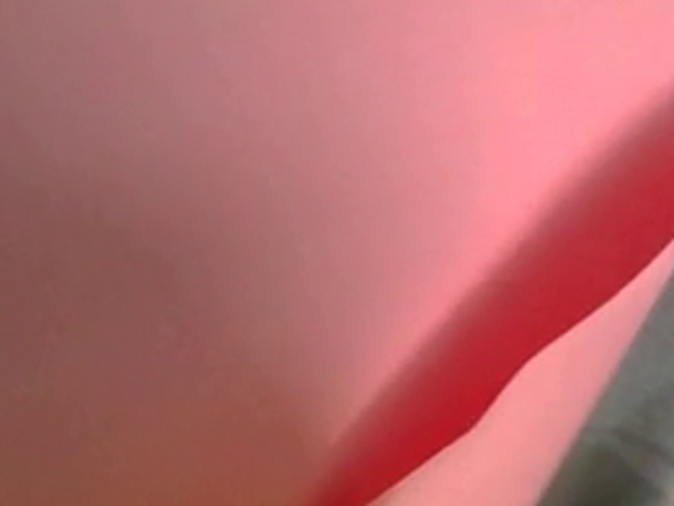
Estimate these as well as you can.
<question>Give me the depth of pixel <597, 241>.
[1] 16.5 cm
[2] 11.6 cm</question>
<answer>[2] 11.6 cm</answer>
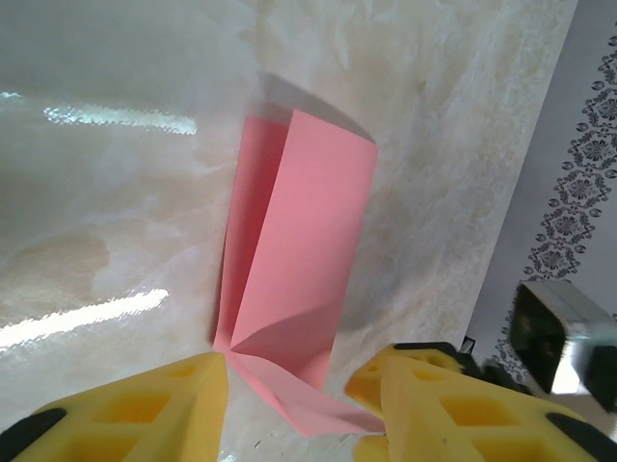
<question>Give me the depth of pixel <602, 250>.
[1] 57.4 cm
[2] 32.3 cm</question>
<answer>[1] 57.4 cm</answer>
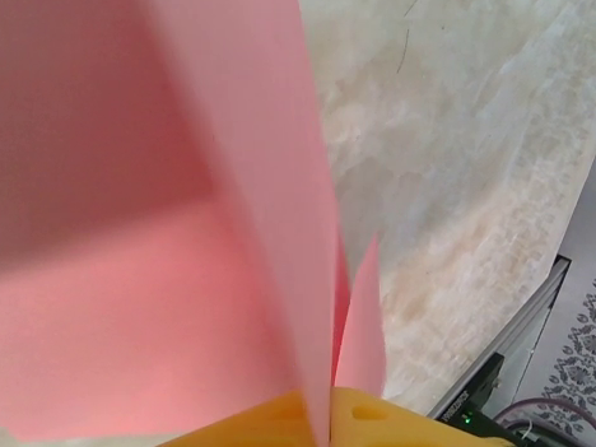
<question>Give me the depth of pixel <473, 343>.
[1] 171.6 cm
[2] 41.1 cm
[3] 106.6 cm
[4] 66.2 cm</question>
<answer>[2] 41.1 cm</answer>
